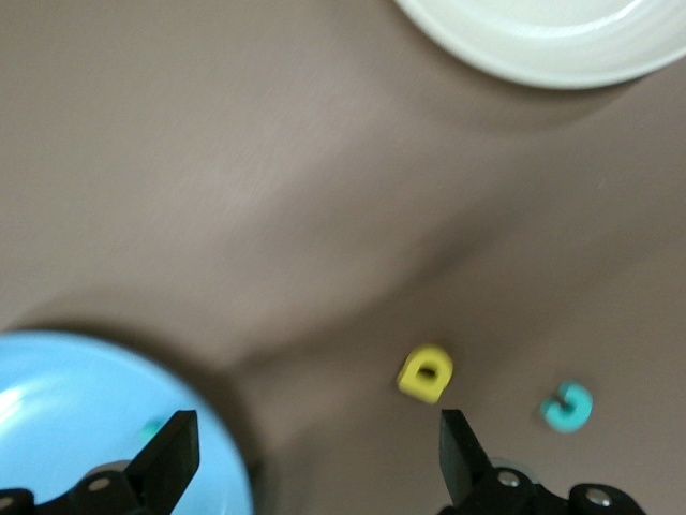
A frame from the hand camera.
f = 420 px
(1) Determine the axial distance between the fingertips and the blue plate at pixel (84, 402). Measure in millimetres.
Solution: Around 49 millimetres forward.
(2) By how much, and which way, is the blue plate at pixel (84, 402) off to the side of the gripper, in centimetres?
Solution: 12.7 centimetres to the left or so.
